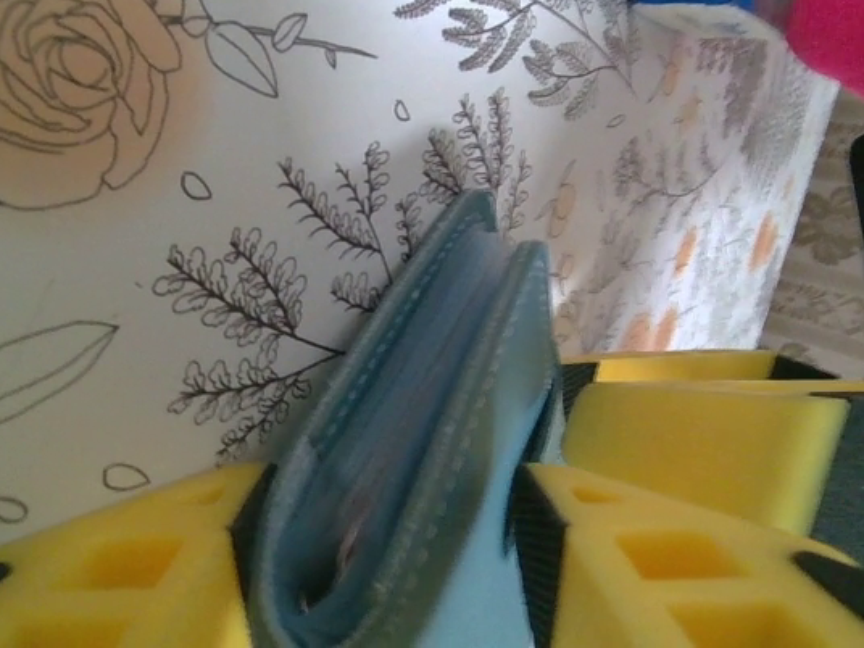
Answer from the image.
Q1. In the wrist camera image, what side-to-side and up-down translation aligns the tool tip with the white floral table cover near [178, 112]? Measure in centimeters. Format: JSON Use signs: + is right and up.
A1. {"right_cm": -2.5, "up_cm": 5.6}

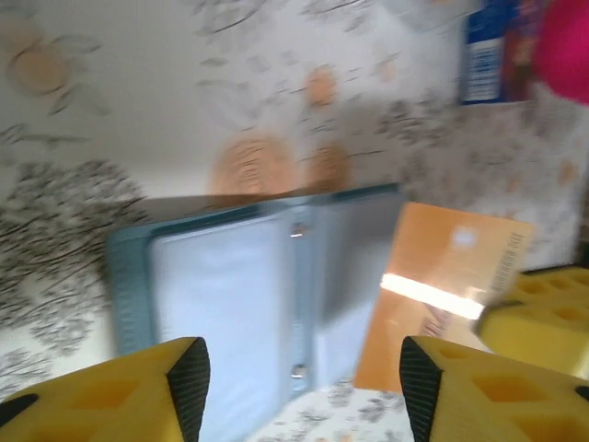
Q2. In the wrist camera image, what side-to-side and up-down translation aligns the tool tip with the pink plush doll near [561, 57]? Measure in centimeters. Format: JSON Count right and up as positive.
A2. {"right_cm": 21.2, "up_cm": 6.6}

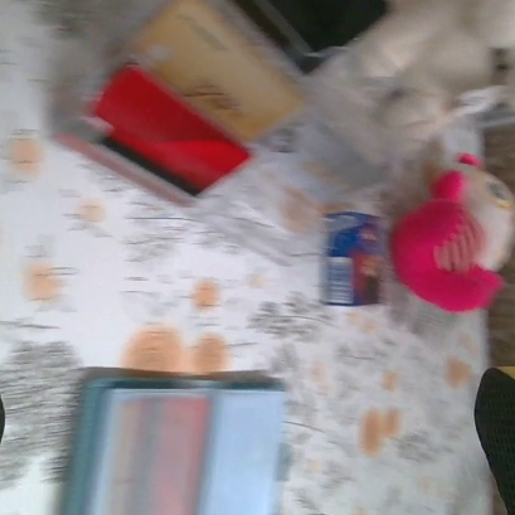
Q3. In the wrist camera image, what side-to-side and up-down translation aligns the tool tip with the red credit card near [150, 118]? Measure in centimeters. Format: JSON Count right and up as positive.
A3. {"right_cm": -3.8, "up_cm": 1.3}

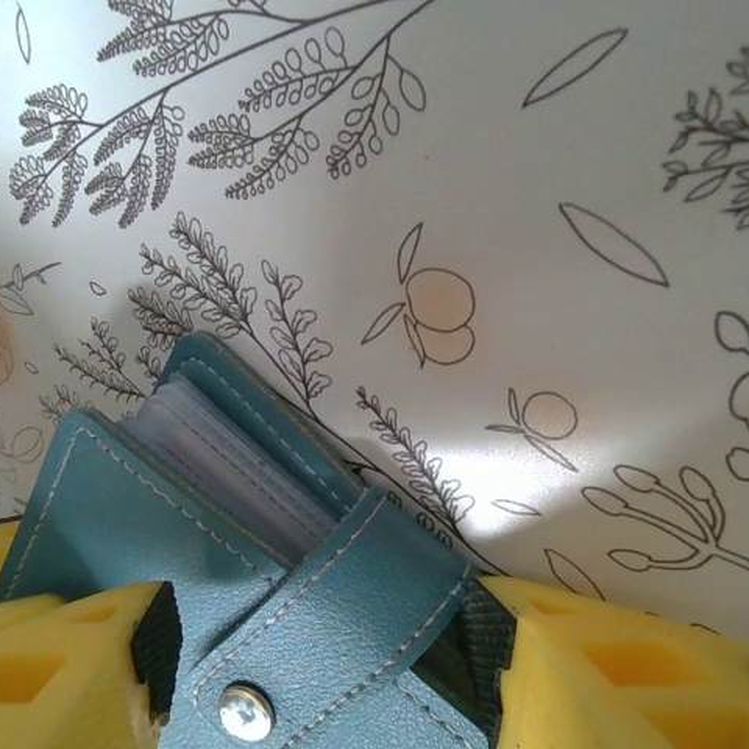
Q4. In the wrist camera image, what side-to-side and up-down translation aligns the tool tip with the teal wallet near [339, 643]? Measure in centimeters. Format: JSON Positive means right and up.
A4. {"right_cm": 0.2, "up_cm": -0.2}

